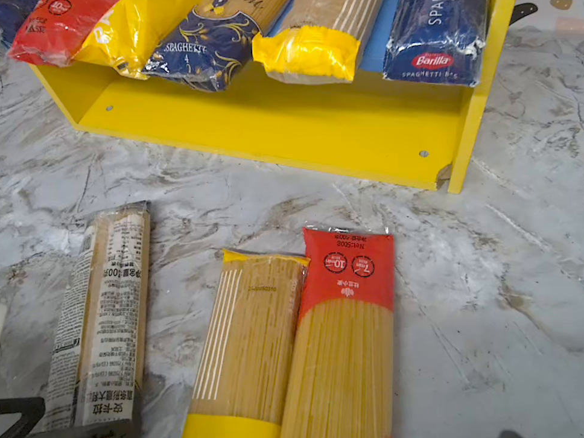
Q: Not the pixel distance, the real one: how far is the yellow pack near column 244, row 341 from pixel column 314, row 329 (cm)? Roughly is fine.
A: Close to 6 cm.
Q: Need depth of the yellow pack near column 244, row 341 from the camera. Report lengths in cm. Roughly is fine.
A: Its depth is about 34 cm.
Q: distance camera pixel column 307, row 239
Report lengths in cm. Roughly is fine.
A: Close to 39 cm.
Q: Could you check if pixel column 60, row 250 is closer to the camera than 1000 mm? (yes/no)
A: Yes.
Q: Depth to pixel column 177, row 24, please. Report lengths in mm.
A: That's 373 mm.
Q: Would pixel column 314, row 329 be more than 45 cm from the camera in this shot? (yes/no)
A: No.
